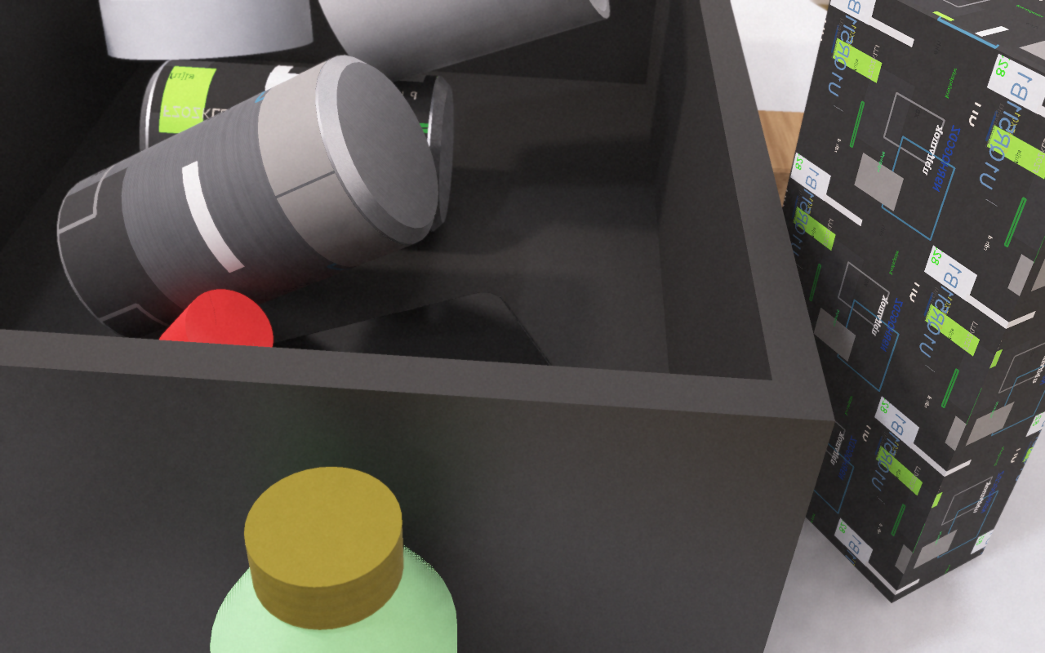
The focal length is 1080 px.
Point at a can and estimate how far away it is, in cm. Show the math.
Pixel: (252, 200)
Endpoints: (76, 293), (421, 127)
Span in pixels = sqrt((421 - 76)^2 + (293 - 127)^2) = 383 px
True span: about 13.2 cm
Depth = focal length * true span / span in pixels = 1080 * 13.2 / 383 = 37.2 cm
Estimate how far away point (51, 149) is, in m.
0.493
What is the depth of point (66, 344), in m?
0.230
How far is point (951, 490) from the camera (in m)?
0.306
